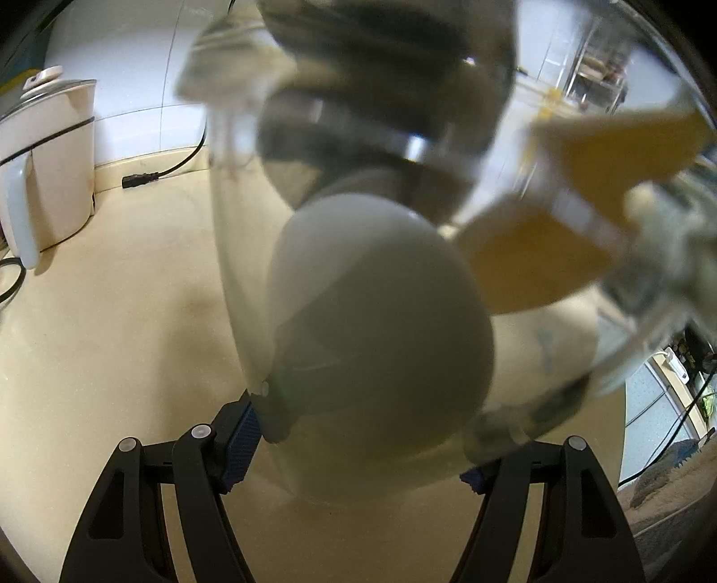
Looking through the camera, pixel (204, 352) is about 6.1 inches away.
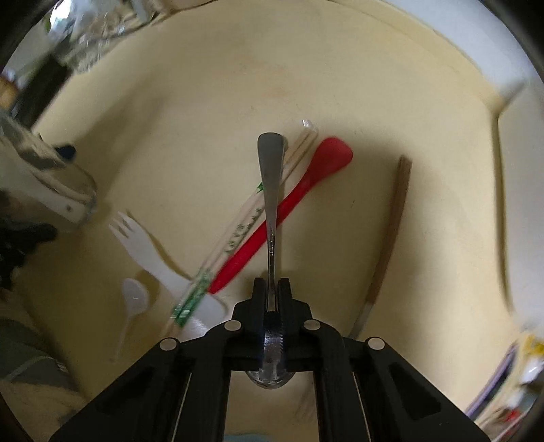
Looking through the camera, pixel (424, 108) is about 5.7 inches away.
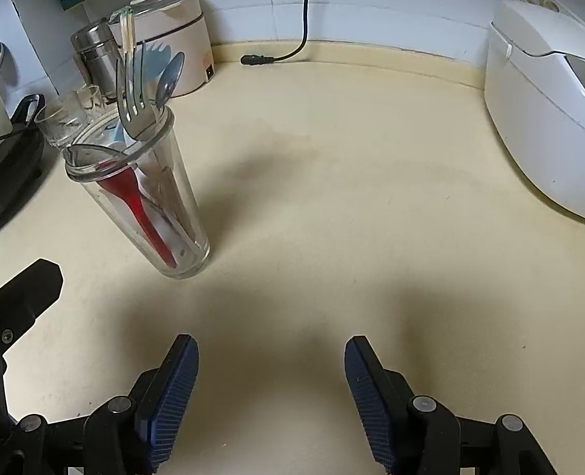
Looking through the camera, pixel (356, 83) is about 19.3 inches away.
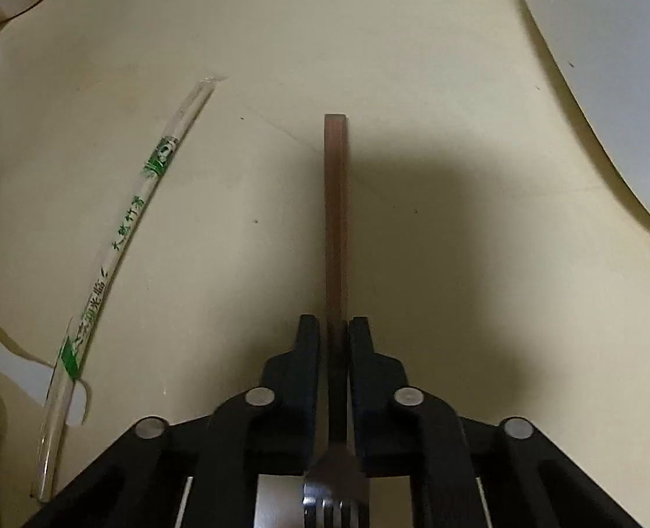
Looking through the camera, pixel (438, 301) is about 5.9 inches away.
